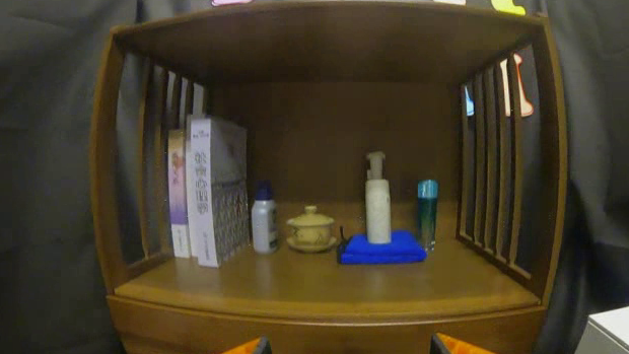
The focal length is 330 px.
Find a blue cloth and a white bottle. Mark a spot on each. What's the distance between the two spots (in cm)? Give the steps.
Blue cloth: pixel (402, 252), depth ≈ 50.3 cm
White bottle: pixel (374, 189), depth ≈ 57.7 cm
Offset across the image ≈ 12.0 cm
Depth offset = 57.7 − 50.3 = 7.4 cm
Distance = √(offset across the image² + depth offset²) = √(12.0² + 7.4²) = 14.1 cm
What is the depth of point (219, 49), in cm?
40.4
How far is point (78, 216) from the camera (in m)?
0.743
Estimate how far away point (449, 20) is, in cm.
31.9
